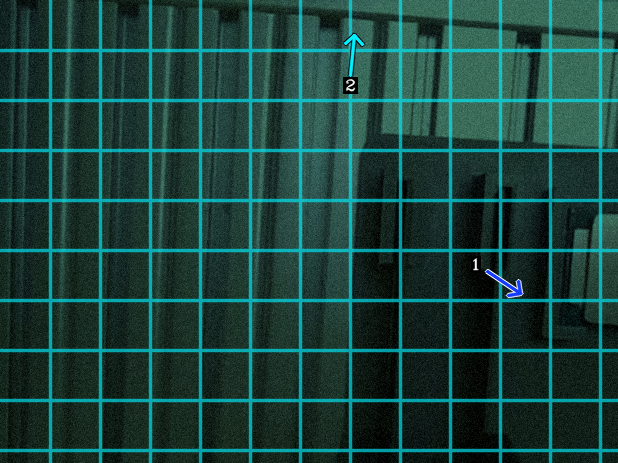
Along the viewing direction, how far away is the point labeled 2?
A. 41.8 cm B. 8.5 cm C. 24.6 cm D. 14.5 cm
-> C. 24.6 cm
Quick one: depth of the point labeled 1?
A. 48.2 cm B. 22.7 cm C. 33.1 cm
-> B. 22.7 cm
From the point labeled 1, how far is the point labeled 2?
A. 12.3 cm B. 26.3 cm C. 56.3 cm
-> A. 12.3 cm
